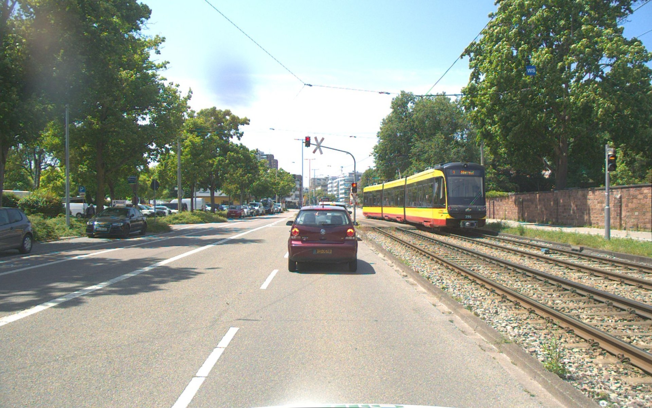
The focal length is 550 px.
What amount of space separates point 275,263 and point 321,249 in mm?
2324

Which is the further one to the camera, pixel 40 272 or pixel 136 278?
pixel 40 272

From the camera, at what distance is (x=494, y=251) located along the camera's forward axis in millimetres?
18489

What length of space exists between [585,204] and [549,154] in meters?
7.21

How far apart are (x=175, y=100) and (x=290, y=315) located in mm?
27516

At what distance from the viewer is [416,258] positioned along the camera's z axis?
16196 mm

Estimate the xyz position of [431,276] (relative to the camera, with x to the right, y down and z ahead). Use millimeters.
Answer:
(2043, 1488, 11233)

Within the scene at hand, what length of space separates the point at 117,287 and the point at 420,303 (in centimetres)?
539

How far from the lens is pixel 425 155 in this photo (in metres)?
78.7

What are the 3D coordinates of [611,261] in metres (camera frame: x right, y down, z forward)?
(7.60, 1.59, 14.89)

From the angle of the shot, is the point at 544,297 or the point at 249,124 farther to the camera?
the point at 249,124

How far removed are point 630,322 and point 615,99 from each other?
86.2 ft

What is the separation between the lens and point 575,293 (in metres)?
10.1

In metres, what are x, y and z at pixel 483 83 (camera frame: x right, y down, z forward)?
(9.09, -6.68, 32.81)

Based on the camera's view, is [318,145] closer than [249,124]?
Yes

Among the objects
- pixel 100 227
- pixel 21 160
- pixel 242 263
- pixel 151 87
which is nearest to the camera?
pixel 242 263

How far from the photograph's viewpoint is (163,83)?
31.0 meters

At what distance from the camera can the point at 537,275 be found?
39.6ft

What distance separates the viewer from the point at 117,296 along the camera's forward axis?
905 centimetres

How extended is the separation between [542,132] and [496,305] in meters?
29.2

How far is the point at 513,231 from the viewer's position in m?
25.7

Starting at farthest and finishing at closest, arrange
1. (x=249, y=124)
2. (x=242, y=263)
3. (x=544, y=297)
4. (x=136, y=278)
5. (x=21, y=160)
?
(x=249, y=124) → (x=21, y=160) → (x=242, y=263) → (x=136, y=278) → (x=544, y=297)

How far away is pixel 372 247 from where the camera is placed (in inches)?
804
